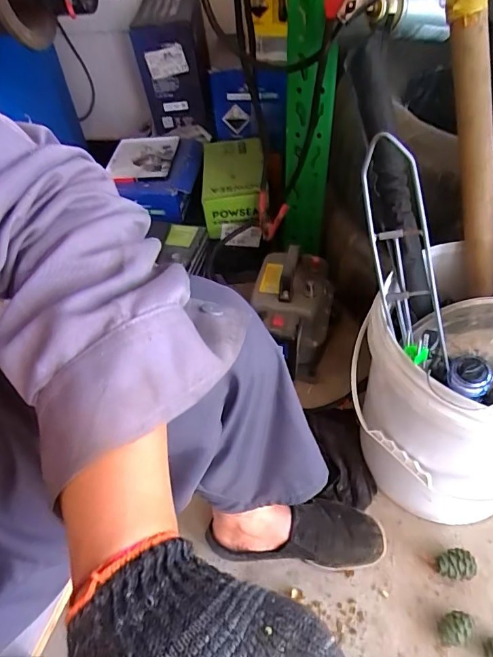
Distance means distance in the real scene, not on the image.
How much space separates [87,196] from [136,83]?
1.302 m

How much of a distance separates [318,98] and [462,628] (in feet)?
2.469

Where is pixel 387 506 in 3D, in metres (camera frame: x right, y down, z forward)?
(0.227, 0.287, 0.710)

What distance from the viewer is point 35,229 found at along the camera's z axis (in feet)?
0.816

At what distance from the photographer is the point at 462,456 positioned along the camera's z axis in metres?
0.533

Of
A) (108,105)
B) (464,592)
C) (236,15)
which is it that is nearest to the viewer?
(464,592)

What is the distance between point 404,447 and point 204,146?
2.599ft

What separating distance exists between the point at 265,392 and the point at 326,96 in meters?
0.465

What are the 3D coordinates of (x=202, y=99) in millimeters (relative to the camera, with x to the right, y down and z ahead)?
(-105, -548, 1055)

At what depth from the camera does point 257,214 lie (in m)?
0.920

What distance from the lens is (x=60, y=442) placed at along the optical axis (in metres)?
0.212

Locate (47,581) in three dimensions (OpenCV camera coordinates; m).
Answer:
(-0.182, 0.232, 0.405)

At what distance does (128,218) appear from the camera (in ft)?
0.910

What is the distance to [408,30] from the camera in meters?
0.571

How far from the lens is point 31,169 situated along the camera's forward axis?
0.820ft

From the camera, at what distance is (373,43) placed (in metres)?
0.646

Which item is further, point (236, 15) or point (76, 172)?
point (236, 15)

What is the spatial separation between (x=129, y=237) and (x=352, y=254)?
610 mm

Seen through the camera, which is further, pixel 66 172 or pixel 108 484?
pixel 66 172

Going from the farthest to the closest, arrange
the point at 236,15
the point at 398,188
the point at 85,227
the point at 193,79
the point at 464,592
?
1. the point at 193,79
2. the point at 236,15
3. the point at 464,592
4. the point at 398,188
5. the point at 85,227

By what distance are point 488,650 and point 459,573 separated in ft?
0.293

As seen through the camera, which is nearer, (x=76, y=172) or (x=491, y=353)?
(x=76, y=172)

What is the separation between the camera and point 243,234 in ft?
3.163
